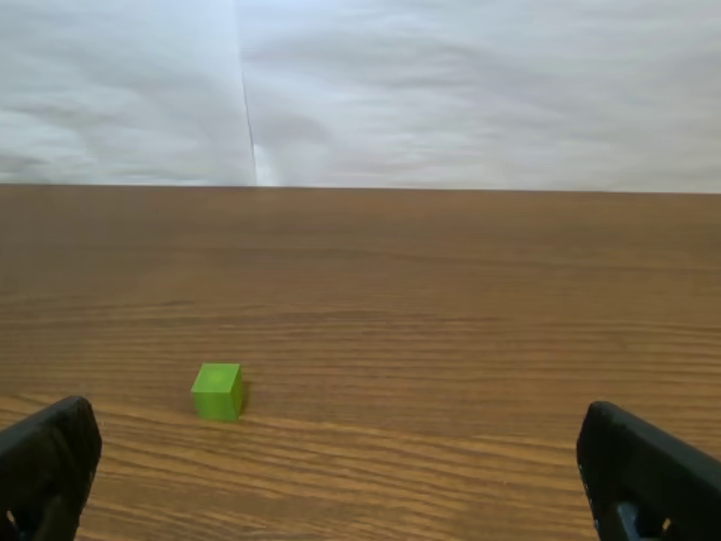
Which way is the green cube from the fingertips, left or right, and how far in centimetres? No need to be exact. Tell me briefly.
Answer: 8 centimeters left, more or less.
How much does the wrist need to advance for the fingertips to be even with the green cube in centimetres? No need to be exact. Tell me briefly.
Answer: 17 centimeters more.
